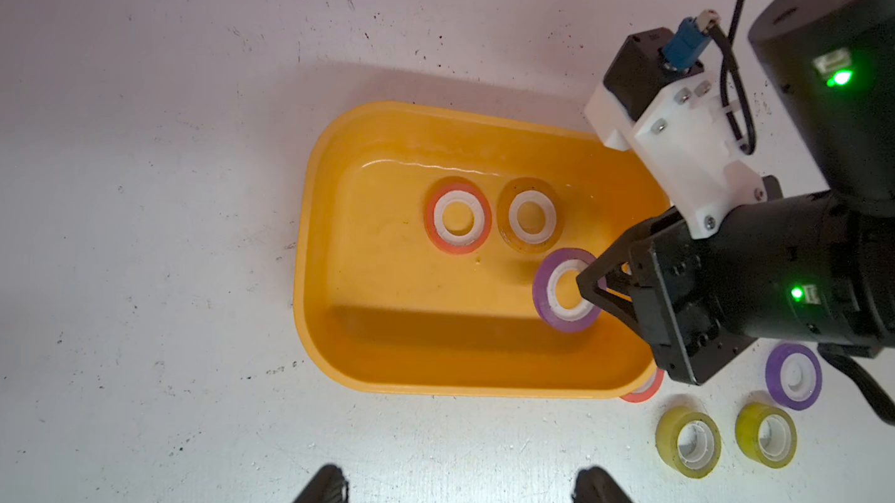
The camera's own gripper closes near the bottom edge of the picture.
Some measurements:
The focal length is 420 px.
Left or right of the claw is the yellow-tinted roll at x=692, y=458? right
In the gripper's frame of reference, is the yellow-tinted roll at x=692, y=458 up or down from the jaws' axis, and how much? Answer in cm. down 20.8 cm
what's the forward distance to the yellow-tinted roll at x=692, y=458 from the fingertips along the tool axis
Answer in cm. 17.4 cm
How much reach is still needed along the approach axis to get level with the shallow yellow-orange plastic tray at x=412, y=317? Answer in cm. 19.9 cm
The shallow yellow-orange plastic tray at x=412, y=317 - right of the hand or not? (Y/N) N
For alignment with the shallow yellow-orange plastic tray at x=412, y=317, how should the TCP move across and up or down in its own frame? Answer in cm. left 3.3 cm, down 9.5 cm
